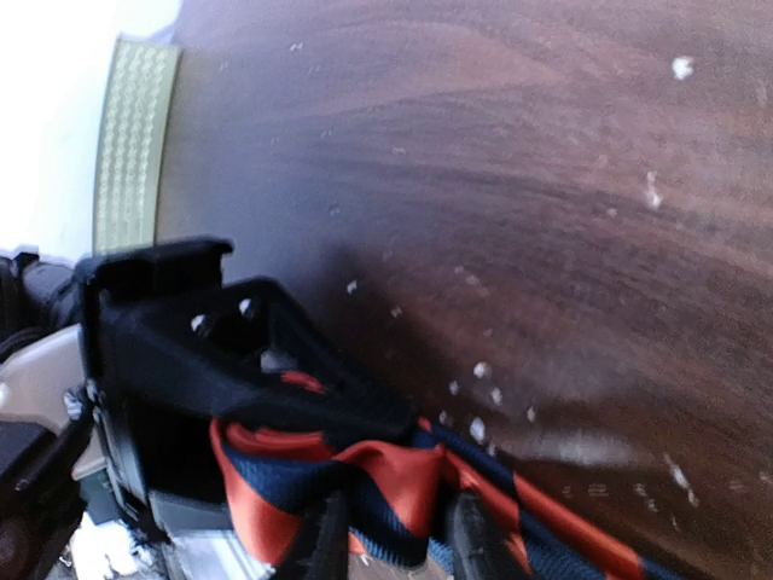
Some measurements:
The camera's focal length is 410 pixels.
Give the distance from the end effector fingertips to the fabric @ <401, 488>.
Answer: About 0.5 in.
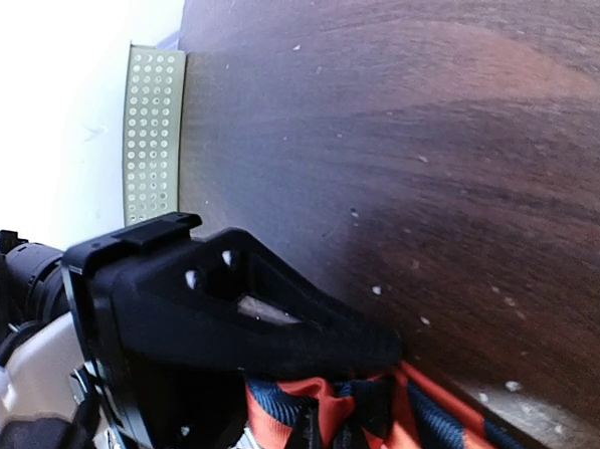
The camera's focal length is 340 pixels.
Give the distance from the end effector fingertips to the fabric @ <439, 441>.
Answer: About 1.3 in.
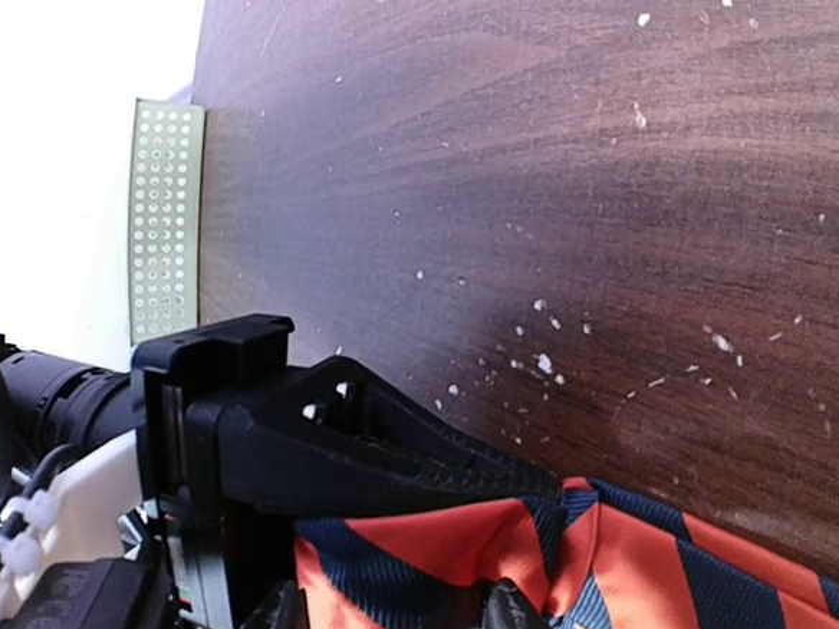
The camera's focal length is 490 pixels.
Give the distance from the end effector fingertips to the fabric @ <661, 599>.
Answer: About 2.4 in.
